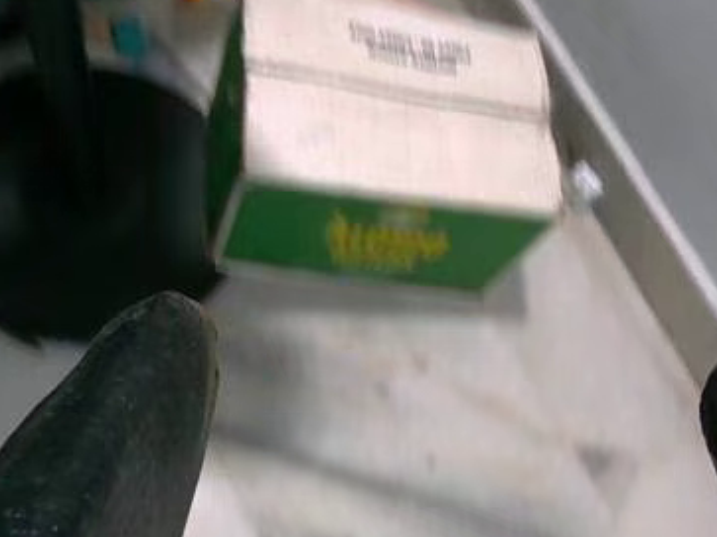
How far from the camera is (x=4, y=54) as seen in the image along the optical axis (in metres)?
0.86

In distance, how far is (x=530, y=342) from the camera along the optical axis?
83.0cm

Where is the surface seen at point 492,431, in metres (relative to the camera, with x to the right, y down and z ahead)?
(0.135, 0.160, 0.785)

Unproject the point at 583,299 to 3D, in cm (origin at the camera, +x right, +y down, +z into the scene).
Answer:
(24.5, 3.2, 85.9)

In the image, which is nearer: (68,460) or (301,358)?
(68,460)

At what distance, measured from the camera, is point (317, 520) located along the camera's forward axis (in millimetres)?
715

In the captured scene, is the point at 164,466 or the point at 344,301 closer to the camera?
the point at 164,466

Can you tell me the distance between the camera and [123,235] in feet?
2.60

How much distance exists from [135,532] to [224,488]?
2.186 ft

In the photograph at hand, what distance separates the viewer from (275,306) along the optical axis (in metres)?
0.79

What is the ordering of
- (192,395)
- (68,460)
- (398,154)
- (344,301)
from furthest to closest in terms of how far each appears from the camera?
(344,301), (398,154), (192,395), (68,460)

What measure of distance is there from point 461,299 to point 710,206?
257 millimetres

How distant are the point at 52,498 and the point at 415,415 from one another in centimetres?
73.0

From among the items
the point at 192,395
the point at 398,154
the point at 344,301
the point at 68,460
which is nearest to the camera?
the point at 68,460

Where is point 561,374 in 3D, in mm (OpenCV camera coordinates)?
(213, 108, 822)

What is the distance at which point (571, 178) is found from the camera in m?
0.90

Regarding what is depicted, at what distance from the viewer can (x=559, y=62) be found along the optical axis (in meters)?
0.88

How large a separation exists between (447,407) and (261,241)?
24.2 cm

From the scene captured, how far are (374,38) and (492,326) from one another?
308mm

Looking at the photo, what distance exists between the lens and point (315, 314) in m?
0.80

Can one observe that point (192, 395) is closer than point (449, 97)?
Yes

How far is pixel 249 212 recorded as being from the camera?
0.69 meters

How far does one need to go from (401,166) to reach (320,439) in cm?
26.3
